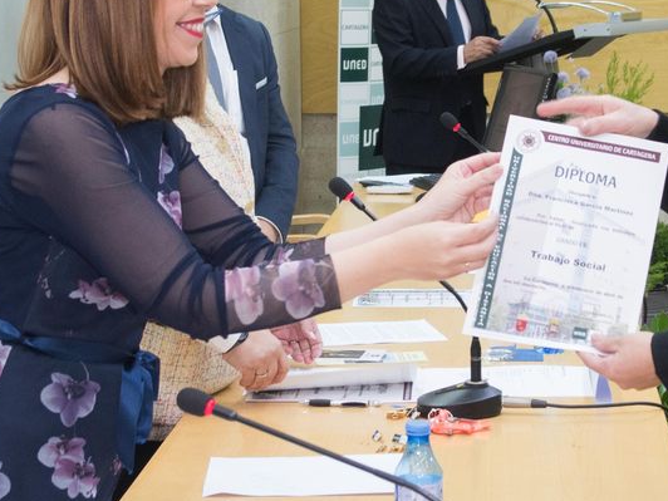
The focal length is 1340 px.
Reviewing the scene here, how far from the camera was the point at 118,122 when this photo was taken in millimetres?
2123

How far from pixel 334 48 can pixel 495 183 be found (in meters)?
5.20

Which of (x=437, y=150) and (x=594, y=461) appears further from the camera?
(x=437, y=150)

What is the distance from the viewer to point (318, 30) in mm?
7188

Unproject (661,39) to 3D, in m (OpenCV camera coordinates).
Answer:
(1.72, -1.11, 6.91)

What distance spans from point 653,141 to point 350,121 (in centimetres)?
465

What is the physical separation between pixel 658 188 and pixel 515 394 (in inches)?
30.2

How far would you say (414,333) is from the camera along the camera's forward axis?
125 inches

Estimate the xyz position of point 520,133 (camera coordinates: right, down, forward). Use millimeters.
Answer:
(289, -181, 2069)

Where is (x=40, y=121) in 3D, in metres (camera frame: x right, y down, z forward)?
(-0.42, -0.19, 1.99)

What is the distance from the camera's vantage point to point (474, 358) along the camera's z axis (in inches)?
102

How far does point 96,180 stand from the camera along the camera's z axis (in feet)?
6.45

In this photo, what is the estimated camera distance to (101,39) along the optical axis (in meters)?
2.04

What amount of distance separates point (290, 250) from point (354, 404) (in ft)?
1.47

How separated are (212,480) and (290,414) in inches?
14.1

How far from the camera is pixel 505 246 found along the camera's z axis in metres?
2.08

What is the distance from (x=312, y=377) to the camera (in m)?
2.76

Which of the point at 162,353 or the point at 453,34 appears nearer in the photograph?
the point at 162,353

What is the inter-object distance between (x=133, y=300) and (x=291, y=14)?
16.8ft

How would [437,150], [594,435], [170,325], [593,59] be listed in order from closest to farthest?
[170,325]
[594,435]
[437,150]
[593,59]

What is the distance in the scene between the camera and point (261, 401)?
2.72 m

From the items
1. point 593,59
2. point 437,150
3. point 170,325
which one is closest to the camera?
point 170,325

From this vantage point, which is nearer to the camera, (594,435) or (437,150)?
(594,435)
